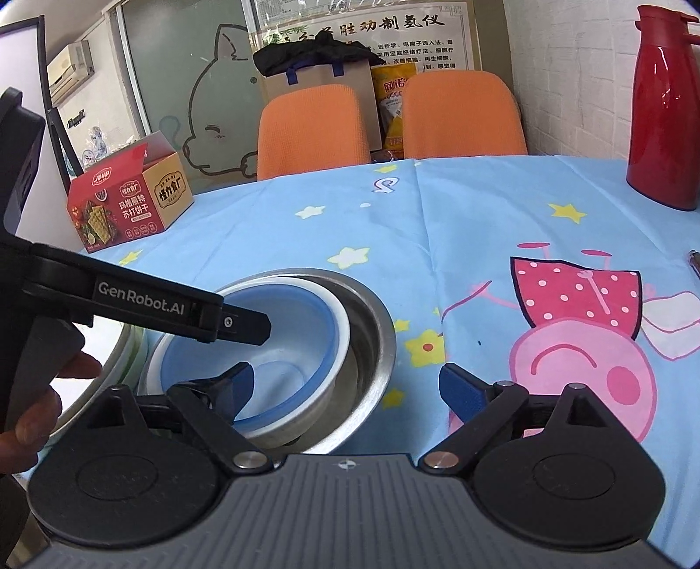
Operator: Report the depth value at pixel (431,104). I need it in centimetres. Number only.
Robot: 82.3
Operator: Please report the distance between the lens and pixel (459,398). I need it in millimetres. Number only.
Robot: 113
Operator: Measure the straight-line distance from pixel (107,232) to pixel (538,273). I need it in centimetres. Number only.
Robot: 64.8
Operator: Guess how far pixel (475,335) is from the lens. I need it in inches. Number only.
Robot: 7.7
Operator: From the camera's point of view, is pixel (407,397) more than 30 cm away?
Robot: no
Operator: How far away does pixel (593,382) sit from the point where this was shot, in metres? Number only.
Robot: 0.146
